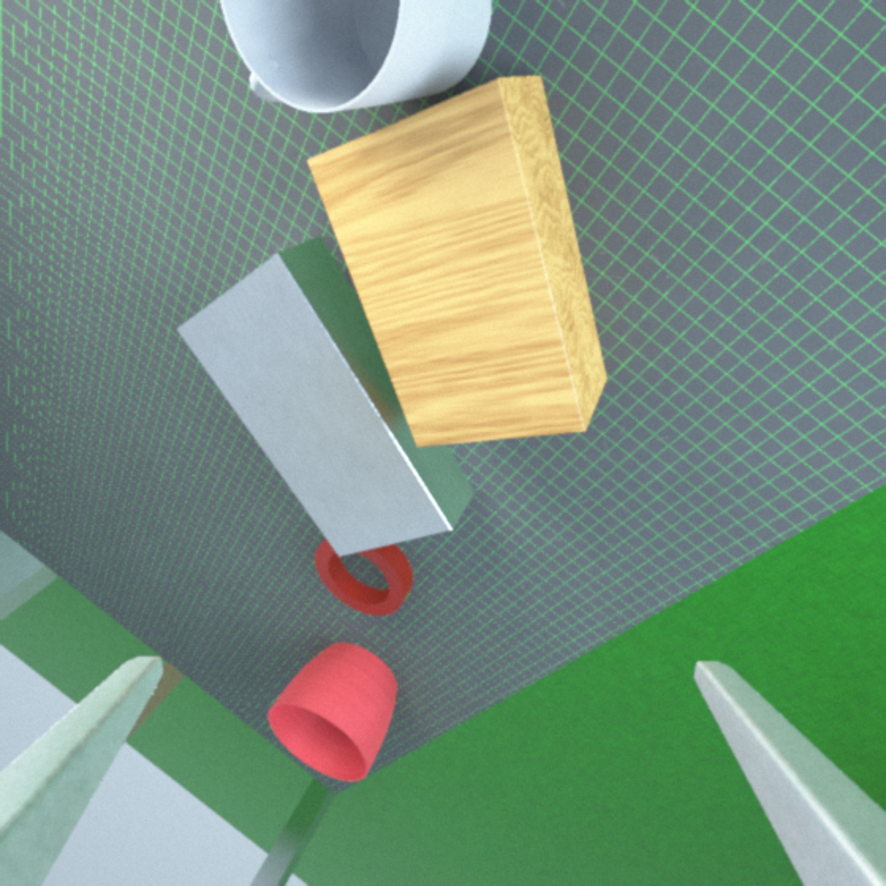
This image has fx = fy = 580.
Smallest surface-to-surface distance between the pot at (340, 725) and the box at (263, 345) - 21 cm
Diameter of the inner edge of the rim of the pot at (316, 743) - 13 cm
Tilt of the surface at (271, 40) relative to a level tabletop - 89°
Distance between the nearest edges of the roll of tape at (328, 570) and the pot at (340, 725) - 9 cm
